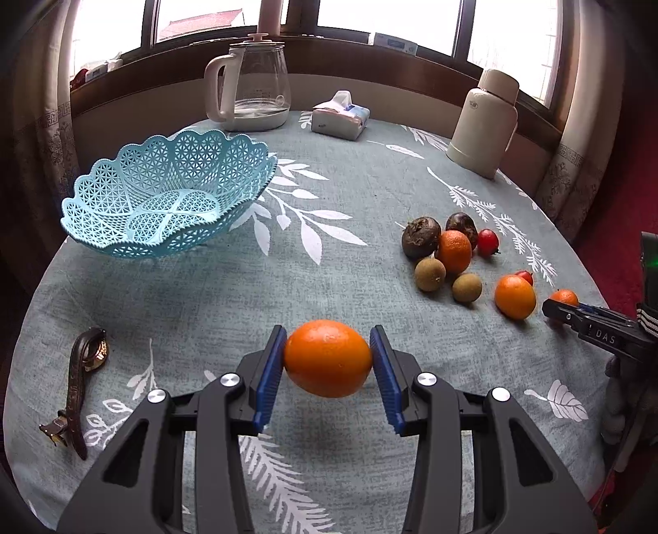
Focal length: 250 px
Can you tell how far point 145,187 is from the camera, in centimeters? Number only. 23.0
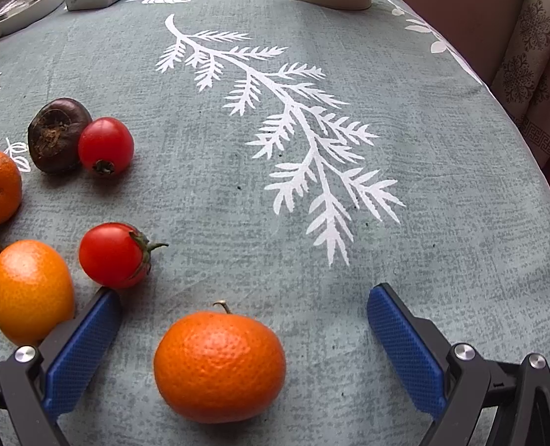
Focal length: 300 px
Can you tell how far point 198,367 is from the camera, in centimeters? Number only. 6.8
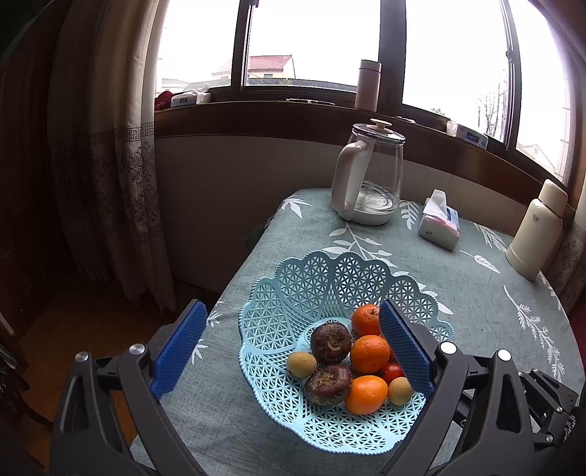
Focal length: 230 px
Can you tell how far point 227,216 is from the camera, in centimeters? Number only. 80.7
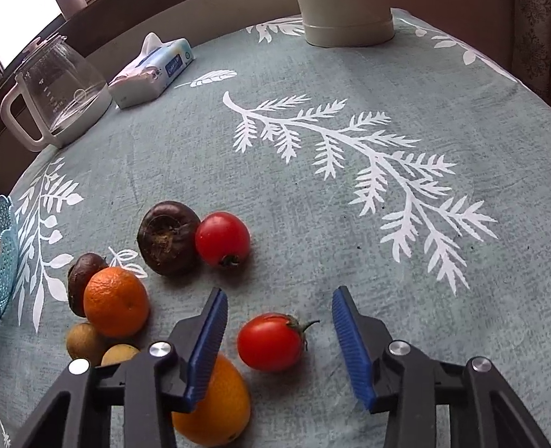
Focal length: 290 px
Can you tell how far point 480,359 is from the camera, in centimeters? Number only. 6.3
